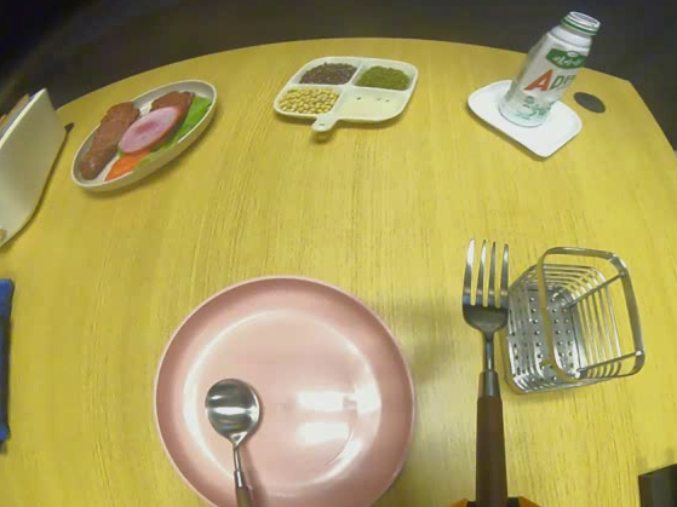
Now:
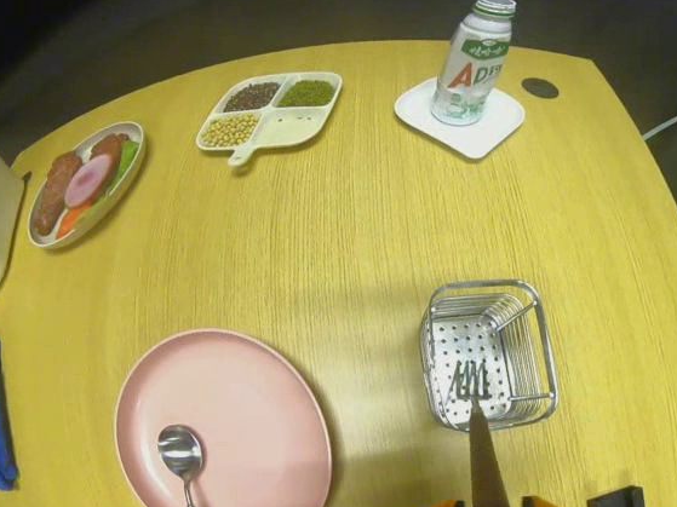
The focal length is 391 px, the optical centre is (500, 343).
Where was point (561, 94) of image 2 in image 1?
[607, 110]
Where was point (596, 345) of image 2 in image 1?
[646, 330]
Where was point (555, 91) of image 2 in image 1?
[602, 106]
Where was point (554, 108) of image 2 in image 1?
[602, 121]
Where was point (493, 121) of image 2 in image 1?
[555, 126]
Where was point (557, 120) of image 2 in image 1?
[606, 132]
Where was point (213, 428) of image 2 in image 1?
[275, 384]
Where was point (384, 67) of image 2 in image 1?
[453, 65]
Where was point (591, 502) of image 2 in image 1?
[642, 477]
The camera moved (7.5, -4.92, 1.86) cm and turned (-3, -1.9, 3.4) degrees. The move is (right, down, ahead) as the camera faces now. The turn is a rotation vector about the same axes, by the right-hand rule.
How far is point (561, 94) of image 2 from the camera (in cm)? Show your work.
Same point in image 1: (607, 110)
Lens distortion: too large to triangulate
Estimated depth: about 47.0 cm
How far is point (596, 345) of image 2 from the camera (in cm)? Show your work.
Same point in image 1: (646, 330)
Lens distortion: too large to triangulate
Estimated depth: about 37.6 cm
